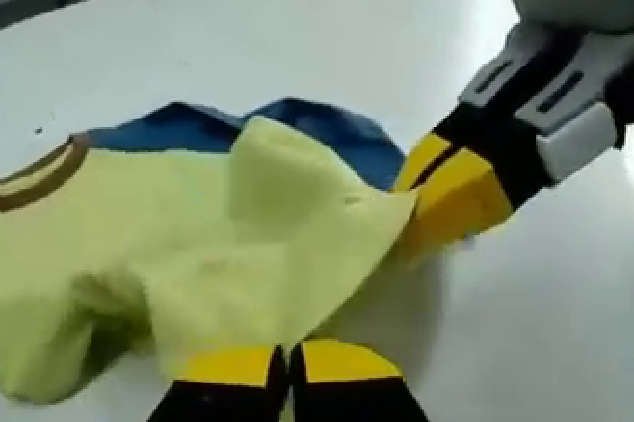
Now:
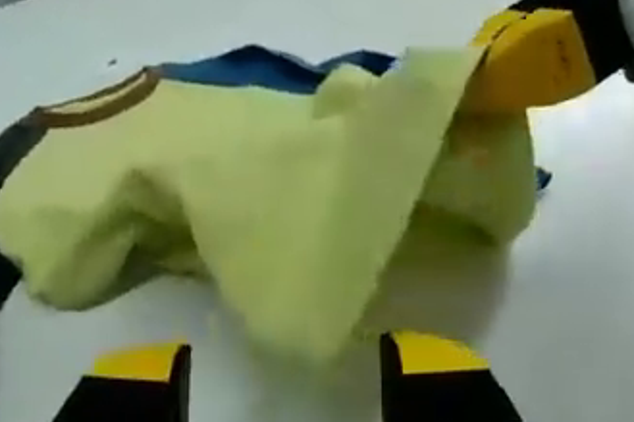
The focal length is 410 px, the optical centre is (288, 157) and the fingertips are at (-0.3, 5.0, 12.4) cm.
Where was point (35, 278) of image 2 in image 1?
[8, 379]
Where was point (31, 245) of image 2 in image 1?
out of view
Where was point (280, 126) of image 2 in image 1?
[209, 193]
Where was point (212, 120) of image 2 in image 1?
[144, 192]
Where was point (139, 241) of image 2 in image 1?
[97, 329]
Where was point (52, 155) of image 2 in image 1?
out of view
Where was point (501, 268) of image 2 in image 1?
[441, 286]
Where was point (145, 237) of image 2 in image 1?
[103, 328]
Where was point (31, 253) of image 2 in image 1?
out of view
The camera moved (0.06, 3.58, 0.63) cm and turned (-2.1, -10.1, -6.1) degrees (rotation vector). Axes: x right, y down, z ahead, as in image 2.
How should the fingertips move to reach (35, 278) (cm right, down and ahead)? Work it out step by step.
Same point in image 1: (8, 379)
Lens distortion: too large to triangulate
Depth ≈ 18.6 cm
Right of the camera ≈ -13.8 cm
Down from the camera ≈ 6.6 cm
From the fingertips = (right, down, depth) − fingertips = (-13.8, 6.6, 18.6) − (-0.3, 5.0, 12.4) = (-13.5, 1.6, 6.2) cm
Would the fingertips close on that exact spot? no
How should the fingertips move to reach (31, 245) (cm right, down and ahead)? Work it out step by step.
Same point in image 1: out of view, so can't triangulate
Depth ≈ 20.1 cm
Right of the camera ≈ -15.0 cm
Down from the camera ≈ 5.1 cm
From the fingertips = (right, down, depth) − fingertips = (-15.0, 5.1, 20.1) − (-0.3, 5.0, 12.4) = (-14.7, 0.1, 7.7) cm
Would the fingertips close on that exact spot? no
